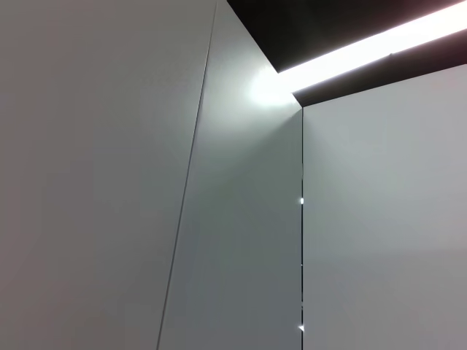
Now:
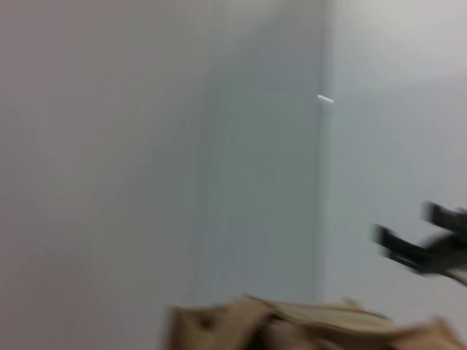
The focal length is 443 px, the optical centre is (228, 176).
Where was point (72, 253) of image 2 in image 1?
out of view
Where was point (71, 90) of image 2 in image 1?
out of view
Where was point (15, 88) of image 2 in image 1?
out of view
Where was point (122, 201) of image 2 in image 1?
out of view
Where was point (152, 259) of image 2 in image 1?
out of view
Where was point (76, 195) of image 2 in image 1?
out of view
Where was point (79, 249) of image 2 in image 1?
out of view
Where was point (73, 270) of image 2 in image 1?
out of view
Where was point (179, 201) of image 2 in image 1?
out of view
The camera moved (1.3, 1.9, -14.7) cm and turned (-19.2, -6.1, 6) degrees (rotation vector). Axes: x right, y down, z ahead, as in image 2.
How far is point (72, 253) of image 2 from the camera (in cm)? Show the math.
Match in image 1: out of view, so can't triangulate
Estimated depth ≈ 51.3 cm
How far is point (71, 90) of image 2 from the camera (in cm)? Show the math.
Match in image 1: out of view, so can't triangulate
Estimated depth ≈ 52.2 cm
